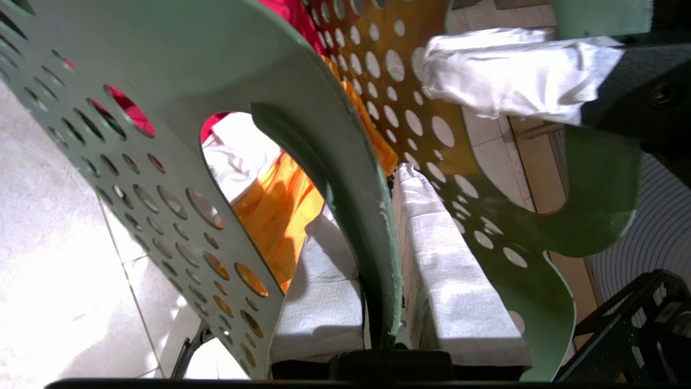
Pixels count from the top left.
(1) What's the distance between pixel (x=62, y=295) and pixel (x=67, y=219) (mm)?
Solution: roughly 136 mm
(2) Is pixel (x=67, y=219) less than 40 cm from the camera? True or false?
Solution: false
